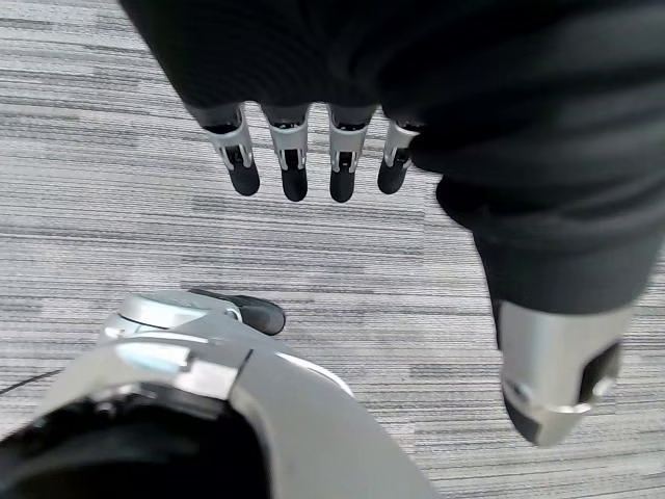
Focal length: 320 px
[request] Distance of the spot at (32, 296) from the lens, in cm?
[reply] 51.2 cm or so.
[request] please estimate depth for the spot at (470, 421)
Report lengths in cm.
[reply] Approximately 61.6 cm.
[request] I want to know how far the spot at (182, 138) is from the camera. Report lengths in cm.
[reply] Approximately 54.5 cm.
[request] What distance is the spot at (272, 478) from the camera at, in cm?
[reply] It's roughly 11.7 cm from the lens.
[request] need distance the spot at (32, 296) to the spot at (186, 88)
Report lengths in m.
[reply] Just about 0.632 m.
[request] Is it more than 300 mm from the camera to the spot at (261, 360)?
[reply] Nope
